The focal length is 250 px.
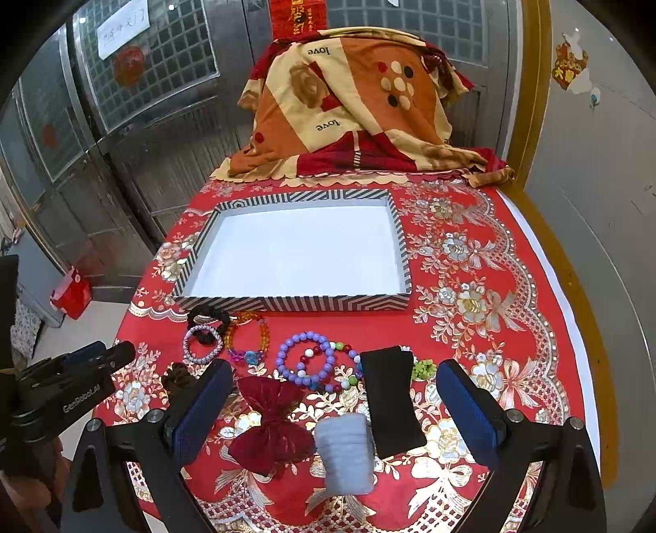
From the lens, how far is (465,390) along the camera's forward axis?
8.2 centimetres

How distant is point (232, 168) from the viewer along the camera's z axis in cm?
57.3

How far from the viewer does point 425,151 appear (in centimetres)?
50.0

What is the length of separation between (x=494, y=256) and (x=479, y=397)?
36.5cm

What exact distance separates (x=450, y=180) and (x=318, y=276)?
0.402m

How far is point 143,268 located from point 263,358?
4.982 feet

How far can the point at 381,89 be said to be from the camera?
488 mm

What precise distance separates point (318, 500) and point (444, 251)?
379 mm

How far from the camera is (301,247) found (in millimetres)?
396

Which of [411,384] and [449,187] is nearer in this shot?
[411,384]

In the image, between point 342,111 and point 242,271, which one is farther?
point 342,111

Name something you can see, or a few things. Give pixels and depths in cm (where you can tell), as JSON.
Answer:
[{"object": "tray", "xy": [295, 303], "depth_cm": 30.7}, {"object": "black band", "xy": [392, 402]}, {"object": "dark red bow", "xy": [270, 430], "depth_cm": 22.6}, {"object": "purple bead bracelet", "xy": [304, 360]}, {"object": "red tablecloth", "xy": [472, 262], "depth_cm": 35.0}]

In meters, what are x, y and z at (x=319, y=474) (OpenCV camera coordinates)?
(-0.012, 0.187, 0.208)

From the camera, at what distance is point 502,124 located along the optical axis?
0.569 meters

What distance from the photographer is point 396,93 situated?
1.554ft

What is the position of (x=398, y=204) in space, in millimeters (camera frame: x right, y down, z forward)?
(130, -166, 452)

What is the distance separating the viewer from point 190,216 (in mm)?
492

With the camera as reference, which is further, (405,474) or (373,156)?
(373,156)
